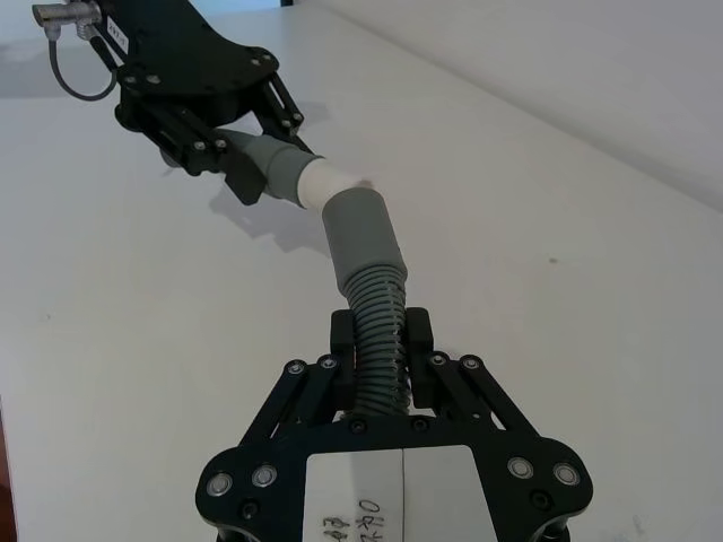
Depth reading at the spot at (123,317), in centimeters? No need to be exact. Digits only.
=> 27
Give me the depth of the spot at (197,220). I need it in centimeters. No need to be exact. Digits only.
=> 33
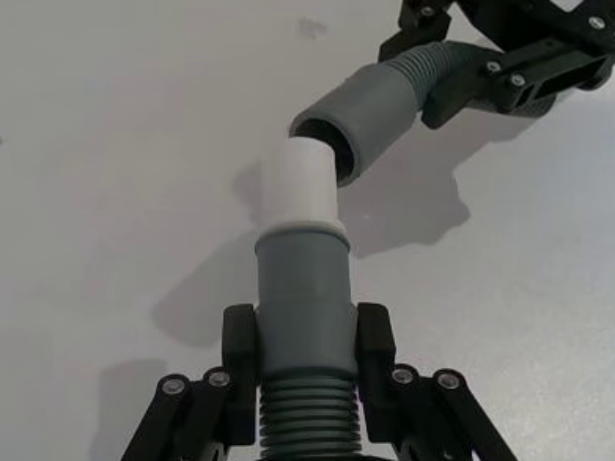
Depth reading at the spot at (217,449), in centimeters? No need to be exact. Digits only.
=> 14
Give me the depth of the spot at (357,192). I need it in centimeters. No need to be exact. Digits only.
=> 31
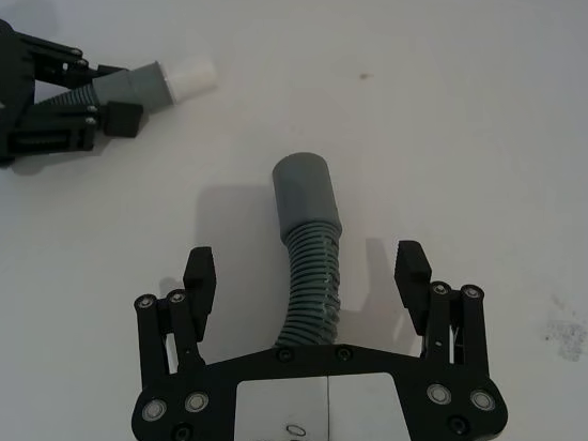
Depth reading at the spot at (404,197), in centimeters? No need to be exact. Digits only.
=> 21
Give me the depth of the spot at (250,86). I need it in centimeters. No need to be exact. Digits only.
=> 24
